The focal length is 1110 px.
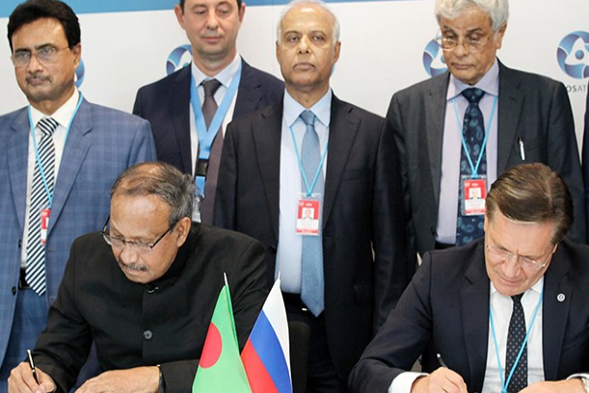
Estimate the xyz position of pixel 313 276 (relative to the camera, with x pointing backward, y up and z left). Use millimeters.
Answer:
(-4140, -300, -72)

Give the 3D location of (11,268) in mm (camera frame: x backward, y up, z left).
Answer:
(-4171, -270, 1065)

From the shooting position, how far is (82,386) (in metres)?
3.10

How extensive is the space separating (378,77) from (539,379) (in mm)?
2234

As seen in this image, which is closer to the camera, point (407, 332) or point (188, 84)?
point (407, 332)

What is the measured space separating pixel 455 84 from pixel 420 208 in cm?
52

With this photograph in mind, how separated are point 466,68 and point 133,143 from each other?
51.6 inches

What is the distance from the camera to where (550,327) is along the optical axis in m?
3.21

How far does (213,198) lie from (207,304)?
110 cm

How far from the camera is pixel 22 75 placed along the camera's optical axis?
4.36m

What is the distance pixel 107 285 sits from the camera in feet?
11.5

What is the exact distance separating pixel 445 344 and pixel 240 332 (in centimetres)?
63

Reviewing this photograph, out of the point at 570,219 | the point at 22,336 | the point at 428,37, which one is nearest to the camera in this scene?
the point at 570,219

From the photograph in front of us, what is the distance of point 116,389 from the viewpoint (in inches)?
121

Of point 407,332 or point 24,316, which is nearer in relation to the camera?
point 407,332

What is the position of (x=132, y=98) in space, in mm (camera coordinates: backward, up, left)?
(-5359, 473, 782)

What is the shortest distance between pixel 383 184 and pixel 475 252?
87cm

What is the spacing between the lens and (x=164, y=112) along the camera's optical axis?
478 cm

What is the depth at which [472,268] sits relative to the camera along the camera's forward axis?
131 inches

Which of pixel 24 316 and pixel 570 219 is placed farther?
pixel 24 316

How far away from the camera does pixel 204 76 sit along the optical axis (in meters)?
4.83

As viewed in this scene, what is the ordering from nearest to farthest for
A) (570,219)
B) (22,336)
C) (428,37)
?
(570,219)
(22,336)
(428,37)

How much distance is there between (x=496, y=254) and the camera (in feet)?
10.2
